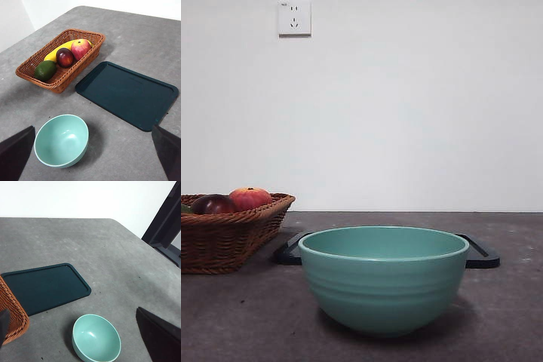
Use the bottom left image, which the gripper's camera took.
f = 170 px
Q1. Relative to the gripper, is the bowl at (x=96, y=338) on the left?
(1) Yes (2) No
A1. 2

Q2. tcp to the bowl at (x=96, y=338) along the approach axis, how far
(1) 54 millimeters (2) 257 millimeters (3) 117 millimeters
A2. 2

